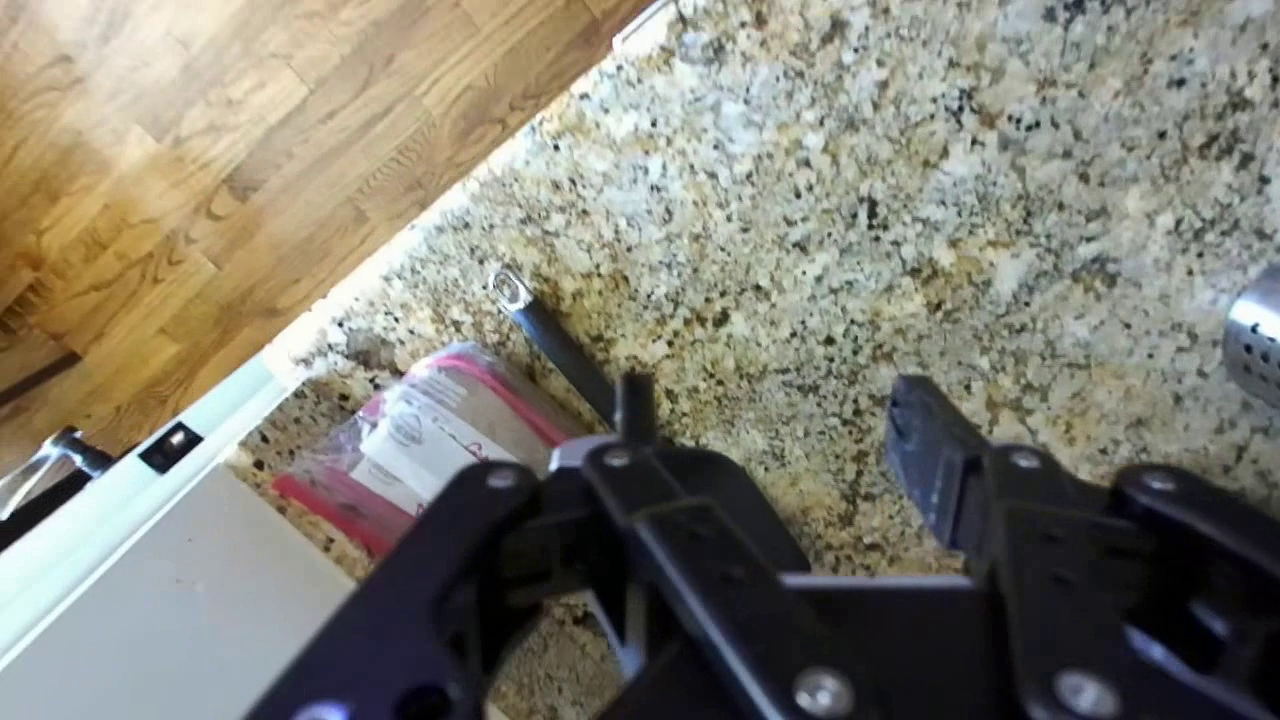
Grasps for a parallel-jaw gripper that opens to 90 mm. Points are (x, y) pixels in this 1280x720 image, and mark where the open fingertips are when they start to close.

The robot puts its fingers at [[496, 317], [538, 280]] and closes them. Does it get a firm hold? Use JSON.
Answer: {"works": false, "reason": "slips"}

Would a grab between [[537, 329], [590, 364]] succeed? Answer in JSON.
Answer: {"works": false, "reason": "too_narrow"}

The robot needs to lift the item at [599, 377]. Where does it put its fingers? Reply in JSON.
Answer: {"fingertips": [[542, 363], [584, 328]]}

